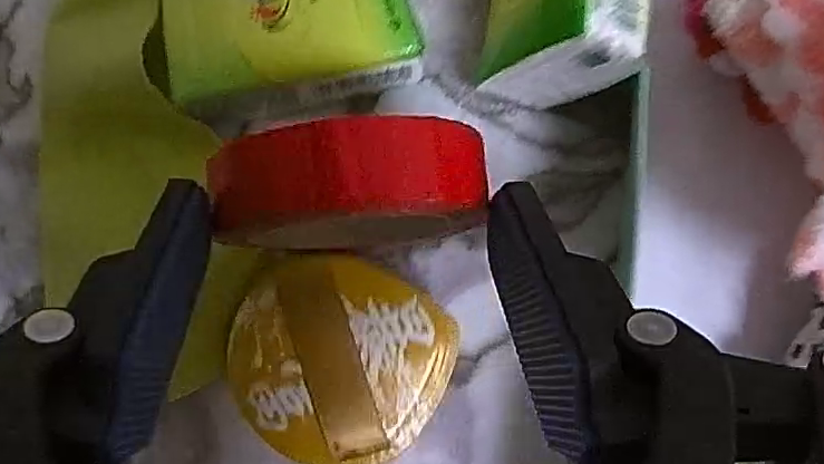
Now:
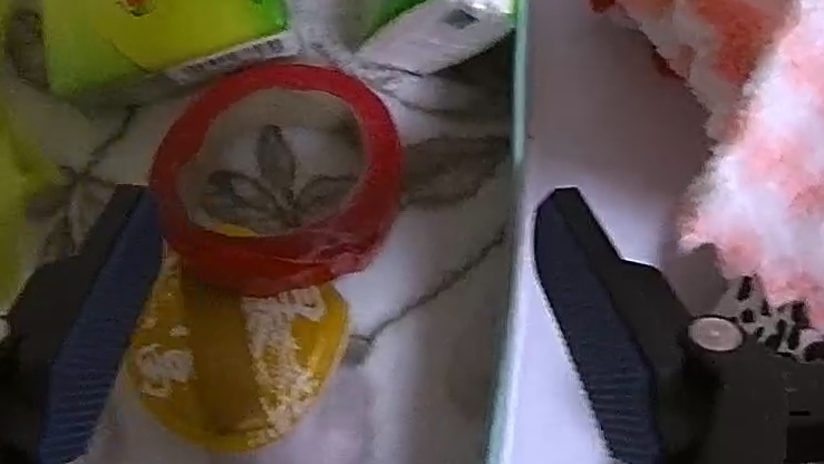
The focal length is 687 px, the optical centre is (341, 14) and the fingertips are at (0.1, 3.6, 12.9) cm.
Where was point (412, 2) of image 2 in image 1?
[551, 41]
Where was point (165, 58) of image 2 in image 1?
[298, 74]
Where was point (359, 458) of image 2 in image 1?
out of view
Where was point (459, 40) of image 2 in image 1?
[584, 79]
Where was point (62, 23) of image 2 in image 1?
[186, 33]
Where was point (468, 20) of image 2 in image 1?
[600, 61]
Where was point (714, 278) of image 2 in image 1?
[811, 301]
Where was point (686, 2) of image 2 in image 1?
[795, 53]
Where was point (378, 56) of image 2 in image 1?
[497, 89]
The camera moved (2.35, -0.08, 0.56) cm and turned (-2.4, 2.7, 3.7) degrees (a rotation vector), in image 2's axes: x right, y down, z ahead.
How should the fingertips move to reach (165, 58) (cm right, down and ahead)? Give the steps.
Match in image 1: (298, 74)
Lens distortion: small
Corrected for the turn = (298, 74) rotated by (2.4, -2.7, -3.7) degrees = (269, 49)
Shift in x = 269 - 165 = 104 px
Pixels from centre = 269 - 341 = -72 px
Depth = (focal length × move right - pixels from centre × move ahead) / shift = (687 × 2.35 - (-72) × 0.56) / 104 = (1614.45 - (-40.32)) / 104 = 1654.77 / 104 = 15.9 cm
Right of the camera = (x - centre x) × depth / focal length = (165 - 341) × 15.9 / 687 = -4.1 cm
Down from the camera = (y - centre y) × depth / focal length = (58 - 14) × 15.9 / 687 = 1.0 cm
From the fingertips = (right, down, depth) - fingertips = (-4.1, 1.0, 15.9) - (0.1, 3.6, 12.9) = (-4.2, -2.6, 3.0) cm
Is that point where the fingertips would close? no
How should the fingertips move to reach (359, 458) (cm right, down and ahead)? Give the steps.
Match in image 1: out of view, so can't triangulate
Depth by eye ≈ 13.4 cm
Right of the camera ≈ 0.4 cm
Down from the camera ≈ 10.2 cm
From the fingertips = (right, down, depth) - fingertips = (0.4, 10.2, 13.4) - (0.1, 3.6, 12.9) = (0.3, 6.6, 0.5) cm
Is that point where the fingertips would close? no
